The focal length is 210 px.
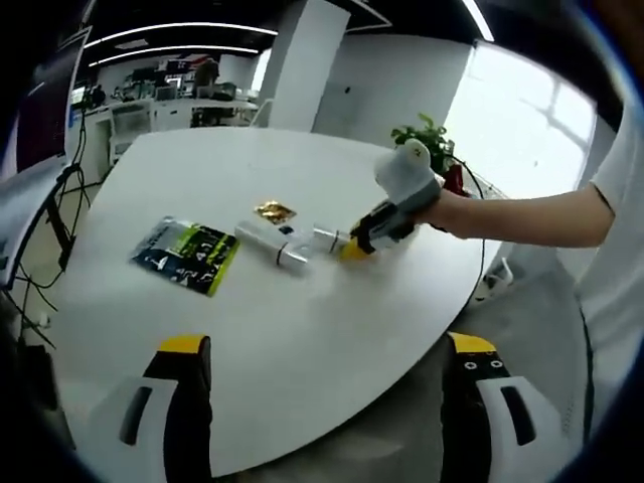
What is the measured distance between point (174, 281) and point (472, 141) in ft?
9.15

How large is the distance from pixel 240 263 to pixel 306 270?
9.7 cm

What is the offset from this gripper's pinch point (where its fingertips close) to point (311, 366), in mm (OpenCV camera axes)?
(-14, 84, 77)

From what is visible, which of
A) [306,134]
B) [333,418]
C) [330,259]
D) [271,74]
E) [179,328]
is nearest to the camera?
[333,418]

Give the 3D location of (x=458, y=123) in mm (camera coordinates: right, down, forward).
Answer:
(1582, -1422, 1909)

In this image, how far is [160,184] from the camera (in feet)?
1.22

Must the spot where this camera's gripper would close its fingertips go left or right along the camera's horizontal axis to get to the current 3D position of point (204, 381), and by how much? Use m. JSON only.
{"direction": "left", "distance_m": 0.049}

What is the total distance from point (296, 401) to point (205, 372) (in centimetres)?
14.1

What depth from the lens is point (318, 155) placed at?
830 mm

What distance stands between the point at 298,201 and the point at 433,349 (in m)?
0.39

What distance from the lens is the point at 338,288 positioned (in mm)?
305

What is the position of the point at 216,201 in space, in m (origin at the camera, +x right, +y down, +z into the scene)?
(-0.220, -0.080, 0.384)

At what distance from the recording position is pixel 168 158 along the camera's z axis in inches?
19.06

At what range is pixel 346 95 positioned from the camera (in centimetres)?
292.4

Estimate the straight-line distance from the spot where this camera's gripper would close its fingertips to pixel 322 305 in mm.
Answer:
151

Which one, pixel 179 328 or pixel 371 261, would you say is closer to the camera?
pixel 179 328

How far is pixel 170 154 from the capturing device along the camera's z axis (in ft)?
1.67

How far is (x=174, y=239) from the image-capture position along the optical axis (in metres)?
0.27

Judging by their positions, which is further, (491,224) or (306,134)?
(306,134)

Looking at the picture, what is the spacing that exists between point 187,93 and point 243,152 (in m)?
4.06

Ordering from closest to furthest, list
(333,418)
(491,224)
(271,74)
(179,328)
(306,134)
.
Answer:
(333,418) < (179,328) < (491,224) < (306,134) < (271,74)

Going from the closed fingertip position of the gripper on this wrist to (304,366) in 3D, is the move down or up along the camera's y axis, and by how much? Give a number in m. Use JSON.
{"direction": "down", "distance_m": 0.083}

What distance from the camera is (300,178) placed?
1.890ft

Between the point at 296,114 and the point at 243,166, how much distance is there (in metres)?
2.67

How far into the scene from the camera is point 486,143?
1.73 metres

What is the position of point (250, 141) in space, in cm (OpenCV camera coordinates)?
(-31.5, -41.3, 77.0)
